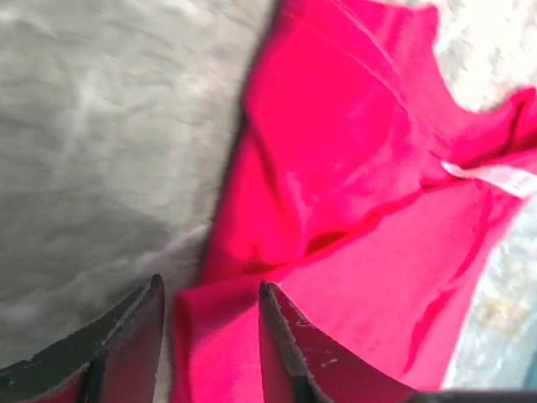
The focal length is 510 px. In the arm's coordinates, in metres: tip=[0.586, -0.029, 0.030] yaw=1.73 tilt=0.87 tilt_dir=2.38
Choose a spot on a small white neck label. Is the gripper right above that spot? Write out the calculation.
Small white neck label: at (519, 181)
Spot straight below the gripper: (201, 287)
Error right in the picture ≈ 0.164 m
Error up in the picture ≈ 0.005 m
Picture right, in the arm's axes = (cos(yaw), sin(yaw)) = (cos(1.73), sin(1.73)) = (-0.159, 0.987)
Picture up, in the arm's axes = (-sin(yaw), cos(yaw)) = (-0.987, -0.159)
Move = error right · picture right + error up · picture up = 0.164 · (-0.159, 0.987) + 0.005 · (-0.987, -0.159) = (-0.031, 0.161) m
Goal = tip + move = (0.586, -0.029) + (-0.031, 0.161) = (0.555, 0.132) m
Length of the move = √((-0.031)² + 0.161²) = 0.164 m
Lined up (within 0.02 m)? 0.164 ≥ 0.02, so no
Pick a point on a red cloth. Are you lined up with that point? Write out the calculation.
Red cloth: at (344, 210)
Spot straight below the gripper: (201, 287)
Error right in the picture ≈ 0.059 m
Error up in the picture ≈ 0.011 m
Picture right, in the arm's axes = (cos(yaw), sin(yaw)) = (cos(1.73), sin(1.73)) = (-0.159, 0.987)
Picture up, in the arm's axes = (-sin(yaw), cos(yaw)) = (-0.987, -0.159)
Move = error right · picture right + error up · picture up = 0.059 · (-0.159, 0.987) + 0.011 · (-0.987, -0.159) = (-0.020, 0.056) m
Goal = tip + move = (0.586, -0.029) + (-0.020, 0.056) = (0.566, 0.027) m
Length of the move = √((-0.020)² + 0.056²) = 0.059 m
Lined up (within 0.02 m)? 0.059 ≥ 0.02, so no
